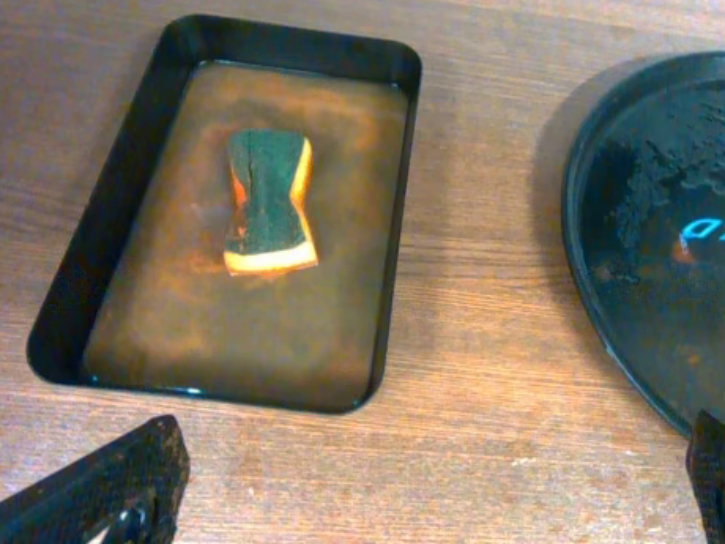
- i wonder if the tray @ (136, 331) is wider than 10 cm
- Yes
- What's the camera's distance to the tray @ (136, 331), in centimeters?
- The scene depth at the tray @ (136, 331) is 30.7 cm.
